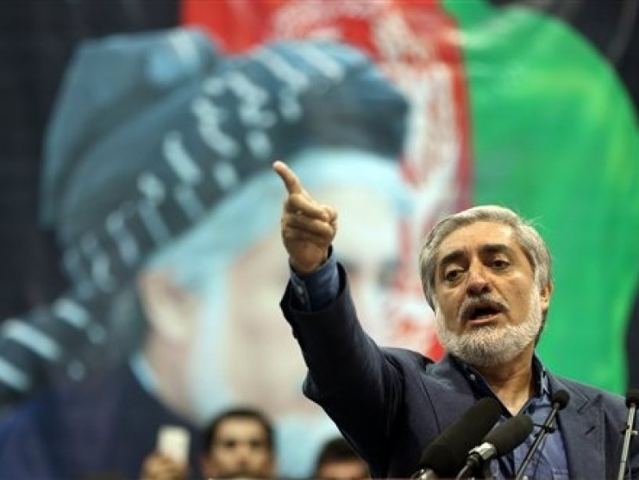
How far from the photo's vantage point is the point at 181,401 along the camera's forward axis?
10663 millimetres

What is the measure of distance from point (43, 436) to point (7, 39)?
155 cm

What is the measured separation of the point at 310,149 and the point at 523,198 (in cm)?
81

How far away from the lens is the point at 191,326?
1066 cm

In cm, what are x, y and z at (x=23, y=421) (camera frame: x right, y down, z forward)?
(-108, 66, 1067)

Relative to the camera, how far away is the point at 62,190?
10873mm

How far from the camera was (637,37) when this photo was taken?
10690mm

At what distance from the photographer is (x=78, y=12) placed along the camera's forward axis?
10.9 m

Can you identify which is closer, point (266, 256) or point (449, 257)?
point (449, 257)

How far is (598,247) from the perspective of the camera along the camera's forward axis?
1052 centimetres

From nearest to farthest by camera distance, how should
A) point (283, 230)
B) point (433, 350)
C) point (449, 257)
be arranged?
point (283, 230)
point (449, 257)
point (433, 350)

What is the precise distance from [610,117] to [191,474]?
1.99 metres

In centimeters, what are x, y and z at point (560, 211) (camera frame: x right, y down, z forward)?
(87, -10, 1052)

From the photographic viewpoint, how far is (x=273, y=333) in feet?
34.7

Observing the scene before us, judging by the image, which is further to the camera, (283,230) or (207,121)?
(207,121)

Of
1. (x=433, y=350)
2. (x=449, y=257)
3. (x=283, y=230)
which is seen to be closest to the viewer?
(x=283, y=230)

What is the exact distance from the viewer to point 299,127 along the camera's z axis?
423 inches

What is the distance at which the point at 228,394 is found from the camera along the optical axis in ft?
34.6

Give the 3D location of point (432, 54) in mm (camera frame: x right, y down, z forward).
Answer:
(415, -679, 10720)

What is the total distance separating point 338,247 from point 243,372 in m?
0.57

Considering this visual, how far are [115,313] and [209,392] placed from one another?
18.1 inches

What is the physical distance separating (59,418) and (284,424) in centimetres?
89

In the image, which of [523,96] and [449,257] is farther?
[523,96]
